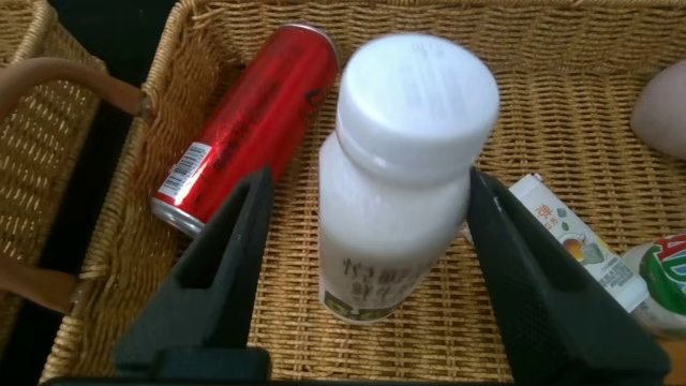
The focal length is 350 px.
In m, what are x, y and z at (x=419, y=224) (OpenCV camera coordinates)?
(0.023, 0.008, 0.100)

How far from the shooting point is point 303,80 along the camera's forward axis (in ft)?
0.73

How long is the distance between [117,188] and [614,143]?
1.066ft

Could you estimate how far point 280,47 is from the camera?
0.742 feet

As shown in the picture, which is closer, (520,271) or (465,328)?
(520,271)

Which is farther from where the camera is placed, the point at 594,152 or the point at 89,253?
the point at 594,152

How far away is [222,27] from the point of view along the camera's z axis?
0.835 ft

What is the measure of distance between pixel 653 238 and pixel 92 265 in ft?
1.07

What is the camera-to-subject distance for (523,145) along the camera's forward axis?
25.2 cm

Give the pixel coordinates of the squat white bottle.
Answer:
(402, 182)

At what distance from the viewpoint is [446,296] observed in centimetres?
21.5

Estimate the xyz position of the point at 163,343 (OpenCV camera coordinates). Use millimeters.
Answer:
(-34, 28, 67)

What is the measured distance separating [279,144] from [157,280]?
0.11 m

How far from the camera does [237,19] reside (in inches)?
9.86

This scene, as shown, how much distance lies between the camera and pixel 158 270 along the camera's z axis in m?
0.21

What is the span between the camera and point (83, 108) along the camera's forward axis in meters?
0.27

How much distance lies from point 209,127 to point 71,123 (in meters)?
0.14

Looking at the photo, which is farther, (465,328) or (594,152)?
(594,152)
